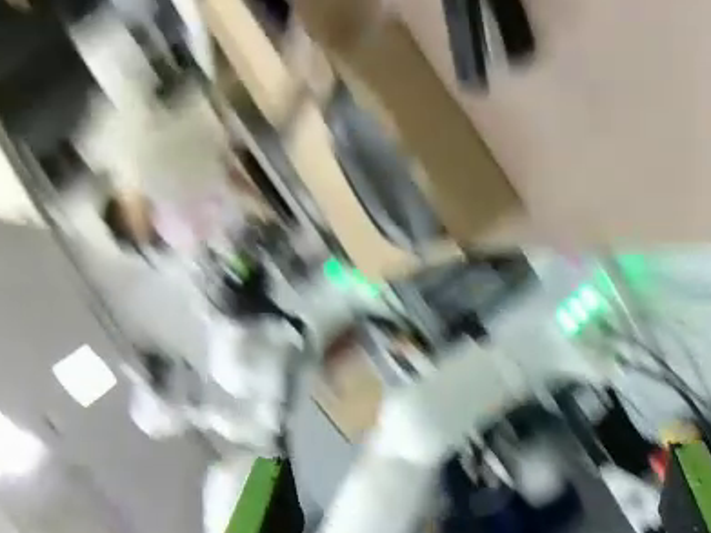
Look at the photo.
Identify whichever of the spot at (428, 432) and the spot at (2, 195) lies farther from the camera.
the spot at (2, 195)
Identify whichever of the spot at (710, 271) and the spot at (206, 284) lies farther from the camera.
the spot at (206, 284)
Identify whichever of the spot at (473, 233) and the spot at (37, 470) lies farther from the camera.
the spot at (37, 470)
